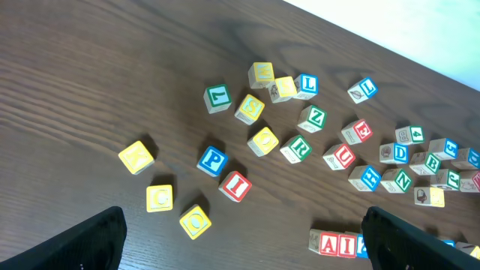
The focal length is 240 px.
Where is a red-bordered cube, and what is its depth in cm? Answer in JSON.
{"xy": [235, 186], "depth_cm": 32.0}
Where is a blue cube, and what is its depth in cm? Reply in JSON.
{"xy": [212, 162], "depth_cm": 31.8}
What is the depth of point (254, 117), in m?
0.347
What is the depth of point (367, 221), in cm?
8.8
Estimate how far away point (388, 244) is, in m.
0.074
